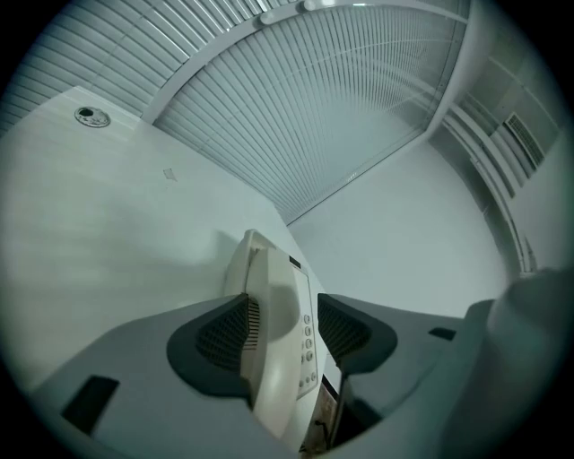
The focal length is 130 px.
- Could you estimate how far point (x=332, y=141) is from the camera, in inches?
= 22.8
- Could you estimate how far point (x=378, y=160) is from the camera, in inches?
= 38.8
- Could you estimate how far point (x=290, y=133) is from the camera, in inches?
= 17.3
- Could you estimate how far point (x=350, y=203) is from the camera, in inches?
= 43.1
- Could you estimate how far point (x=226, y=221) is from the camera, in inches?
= 10.6
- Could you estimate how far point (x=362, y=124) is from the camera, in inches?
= 21.5
